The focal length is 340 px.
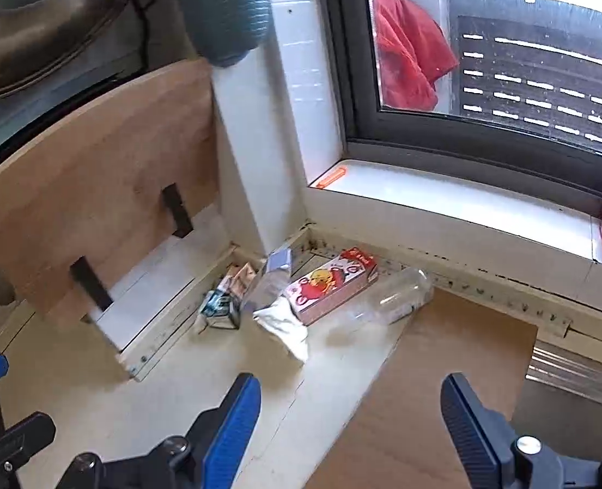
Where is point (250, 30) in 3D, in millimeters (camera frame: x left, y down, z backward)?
(64, -239, -314)

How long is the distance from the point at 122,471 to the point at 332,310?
410mm

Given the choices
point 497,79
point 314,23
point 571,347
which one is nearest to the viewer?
point 571,347

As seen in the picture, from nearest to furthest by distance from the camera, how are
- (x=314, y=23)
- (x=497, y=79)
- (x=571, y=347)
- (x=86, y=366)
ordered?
(x=571, y=347)
(x=314, y=23)
(x=86, y=366)
(x=497, y=79)

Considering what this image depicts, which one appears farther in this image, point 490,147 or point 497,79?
point 497,79

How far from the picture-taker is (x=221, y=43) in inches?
12.55

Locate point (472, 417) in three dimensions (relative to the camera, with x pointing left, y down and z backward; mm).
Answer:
(-48, 49, -76)

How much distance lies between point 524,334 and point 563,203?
0.200 meters

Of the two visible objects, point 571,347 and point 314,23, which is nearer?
point 571,347

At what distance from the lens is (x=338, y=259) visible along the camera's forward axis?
487 mm

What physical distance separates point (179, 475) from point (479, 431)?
0.081 m

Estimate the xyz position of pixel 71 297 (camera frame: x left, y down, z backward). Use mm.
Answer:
(277, 51, -326)

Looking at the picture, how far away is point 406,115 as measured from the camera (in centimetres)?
51.2

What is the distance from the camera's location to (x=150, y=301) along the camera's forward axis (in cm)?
46.7

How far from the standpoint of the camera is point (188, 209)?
1.486 feet

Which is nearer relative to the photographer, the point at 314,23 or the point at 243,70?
the point at 243,70

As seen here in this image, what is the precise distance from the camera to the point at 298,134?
1.586 feet

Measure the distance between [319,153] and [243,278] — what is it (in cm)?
23.1

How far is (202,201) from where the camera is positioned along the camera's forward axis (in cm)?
46.9

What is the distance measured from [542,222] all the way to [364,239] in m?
0.267

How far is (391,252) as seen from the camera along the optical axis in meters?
0.483

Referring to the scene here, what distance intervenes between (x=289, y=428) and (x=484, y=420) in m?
0.313

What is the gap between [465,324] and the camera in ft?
1.245
